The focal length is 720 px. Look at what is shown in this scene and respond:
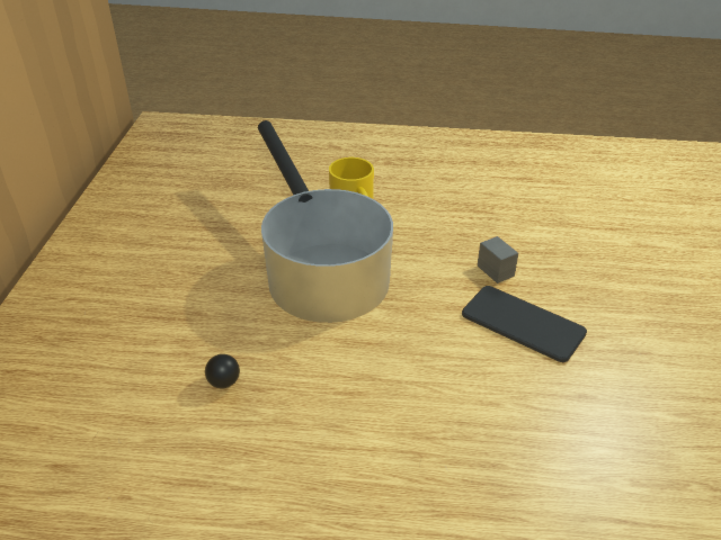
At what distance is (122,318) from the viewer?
0.93 meters

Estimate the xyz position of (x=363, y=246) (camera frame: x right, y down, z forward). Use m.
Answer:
(0.004, -0.033, 1.037)

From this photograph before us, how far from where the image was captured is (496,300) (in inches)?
37.41

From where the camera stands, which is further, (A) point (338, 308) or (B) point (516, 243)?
(B) point (516, 243)

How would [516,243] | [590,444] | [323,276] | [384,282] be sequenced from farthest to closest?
[516,243] > [384,282] > [323,276] > [590,444]

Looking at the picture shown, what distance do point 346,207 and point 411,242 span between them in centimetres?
11.8

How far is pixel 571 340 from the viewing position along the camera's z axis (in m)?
0.89

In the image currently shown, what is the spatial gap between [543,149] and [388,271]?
48.9cm

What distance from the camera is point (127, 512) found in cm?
71.7

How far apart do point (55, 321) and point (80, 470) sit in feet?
0.81

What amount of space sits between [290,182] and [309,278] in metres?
0.19

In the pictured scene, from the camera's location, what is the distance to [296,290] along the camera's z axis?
90.5 cm

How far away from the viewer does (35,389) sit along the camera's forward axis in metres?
0.84

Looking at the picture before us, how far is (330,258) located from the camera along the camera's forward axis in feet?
3.37

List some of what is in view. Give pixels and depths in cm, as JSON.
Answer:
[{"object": "block", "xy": [497, 259], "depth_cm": 97.0}, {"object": "pot", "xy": [325, 241], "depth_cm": 104.8}, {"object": "phone", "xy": [525, 323], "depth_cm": 91.7}, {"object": "ball", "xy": [222, 370], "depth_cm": 81.7}]

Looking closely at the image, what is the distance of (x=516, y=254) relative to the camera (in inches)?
38.39

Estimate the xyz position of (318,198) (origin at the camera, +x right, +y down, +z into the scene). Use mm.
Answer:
(-58, -99, 1003)

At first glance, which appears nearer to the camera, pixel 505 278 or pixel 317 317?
pixel 317 317
